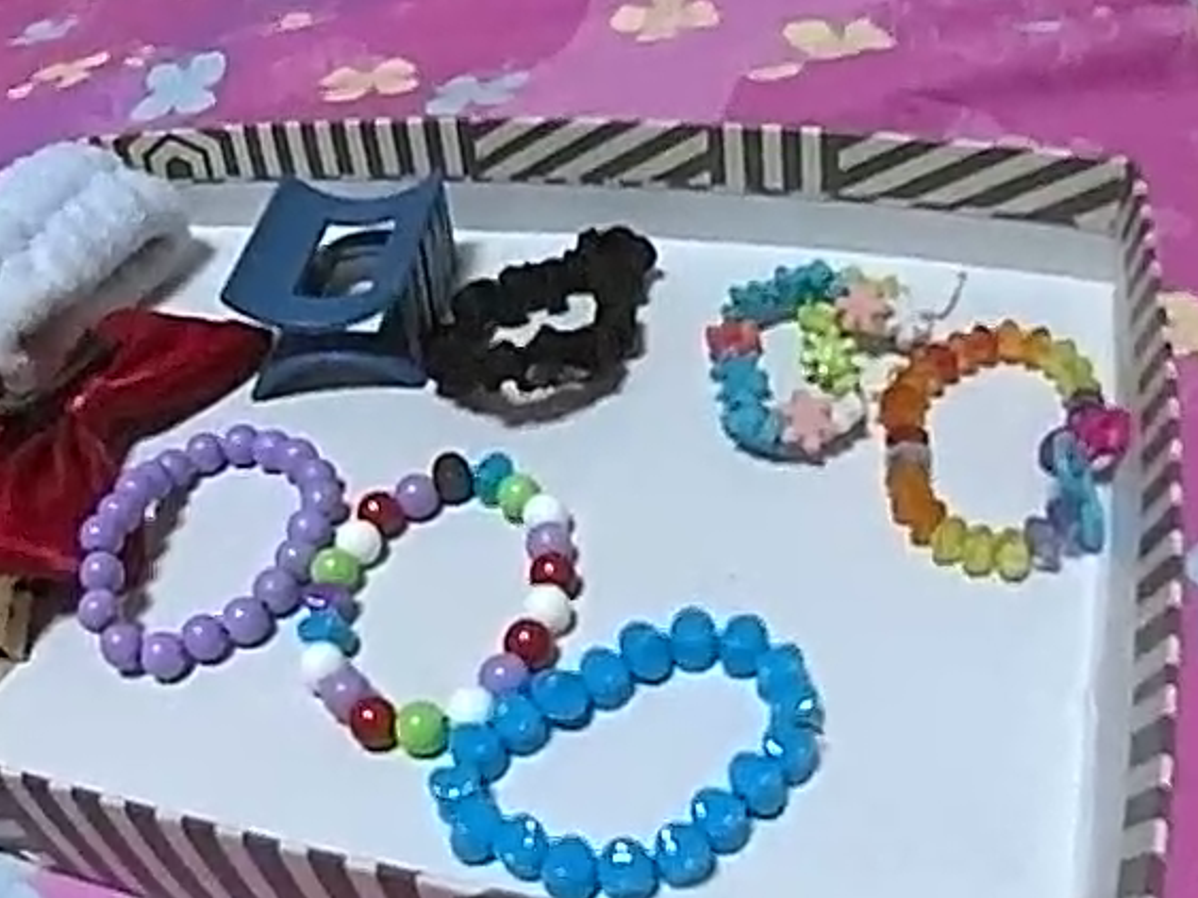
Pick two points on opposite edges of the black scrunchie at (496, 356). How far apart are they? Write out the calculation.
Actual size ≈ 5.9 cm
Edge pixels: (433, 380), (650, 287)
Size in the image = √((650 - 433)² + (380 - 287)²) = 236 px
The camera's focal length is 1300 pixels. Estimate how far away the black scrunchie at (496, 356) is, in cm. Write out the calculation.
Depth = focal length · actual size / size in the image = 1300 · 5.9 / 236 = 32.5 cm
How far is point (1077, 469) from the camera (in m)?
0.254
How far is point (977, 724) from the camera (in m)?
0.225
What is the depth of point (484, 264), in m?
0.353
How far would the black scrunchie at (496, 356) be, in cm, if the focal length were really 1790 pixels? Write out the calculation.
Depth = focal length · actual size / size in the image = 1790 · 5.9 / 236 = 44.8 cm
